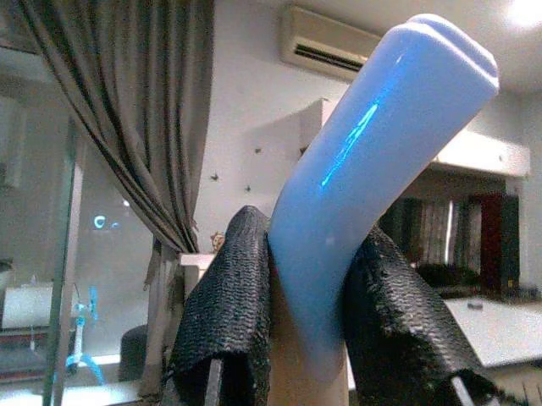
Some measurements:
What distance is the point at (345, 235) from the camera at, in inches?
Approximately 3 inches.
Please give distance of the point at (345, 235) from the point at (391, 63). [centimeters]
Estimated: 4 centimeters.
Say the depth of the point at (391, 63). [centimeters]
That's 7 centimeters.
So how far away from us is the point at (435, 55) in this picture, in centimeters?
6 centimeters, roughly.
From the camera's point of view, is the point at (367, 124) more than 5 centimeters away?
Yes
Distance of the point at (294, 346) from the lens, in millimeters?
The camera is 81 millimeters from the point at (294, 346).
